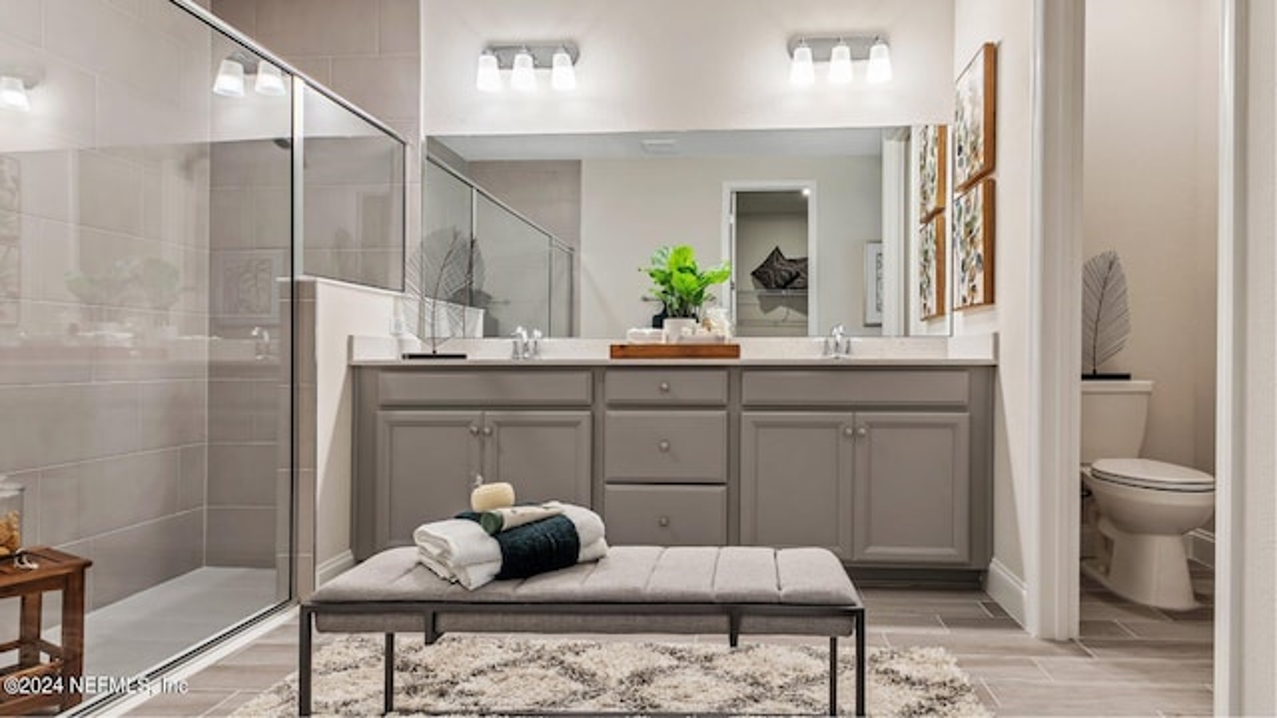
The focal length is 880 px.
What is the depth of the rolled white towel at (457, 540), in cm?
188.8
